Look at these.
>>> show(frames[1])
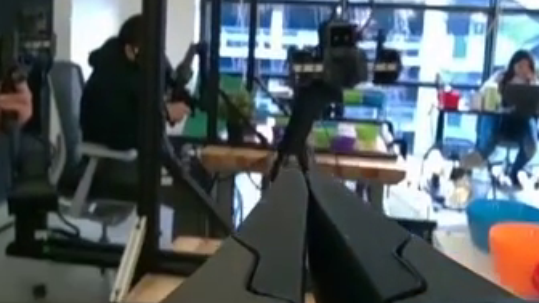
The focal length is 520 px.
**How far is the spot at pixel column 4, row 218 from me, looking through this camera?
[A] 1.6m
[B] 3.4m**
[B] 3.4m

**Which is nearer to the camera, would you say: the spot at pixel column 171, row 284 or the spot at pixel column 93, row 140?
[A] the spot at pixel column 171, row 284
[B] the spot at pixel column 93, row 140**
[A] the spot at pixel column 171, row 284

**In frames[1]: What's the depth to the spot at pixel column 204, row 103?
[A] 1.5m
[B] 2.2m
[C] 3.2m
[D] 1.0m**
[B] 2.2m

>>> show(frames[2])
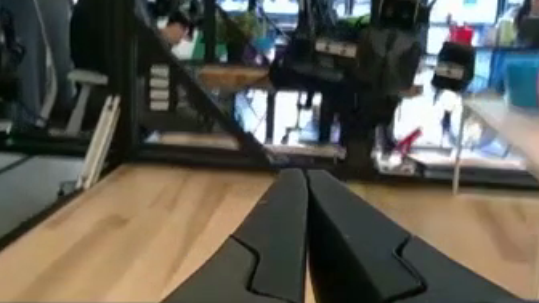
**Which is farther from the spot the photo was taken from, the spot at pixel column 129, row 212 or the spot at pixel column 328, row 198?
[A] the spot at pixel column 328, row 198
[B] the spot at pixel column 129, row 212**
[B] the spot at pixel column 129, row 212

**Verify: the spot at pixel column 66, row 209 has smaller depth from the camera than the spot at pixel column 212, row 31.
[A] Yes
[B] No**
[A] Yes

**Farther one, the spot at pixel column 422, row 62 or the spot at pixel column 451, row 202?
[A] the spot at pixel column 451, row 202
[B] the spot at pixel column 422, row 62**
[A] the spot at pixel column 451, row 202

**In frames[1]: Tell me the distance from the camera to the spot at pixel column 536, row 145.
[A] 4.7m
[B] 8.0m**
[A] 4.7m

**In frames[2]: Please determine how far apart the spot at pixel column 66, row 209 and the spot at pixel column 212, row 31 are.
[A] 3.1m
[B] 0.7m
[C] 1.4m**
[C] 1.4m

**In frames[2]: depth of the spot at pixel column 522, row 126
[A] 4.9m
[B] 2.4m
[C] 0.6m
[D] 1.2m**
[C] 0.6m

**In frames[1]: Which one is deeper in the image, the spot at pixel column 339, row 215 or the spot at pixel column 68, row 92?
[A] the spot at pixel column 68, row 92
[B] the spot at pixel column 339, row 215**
[A] the spot at pixel column 68, row 92

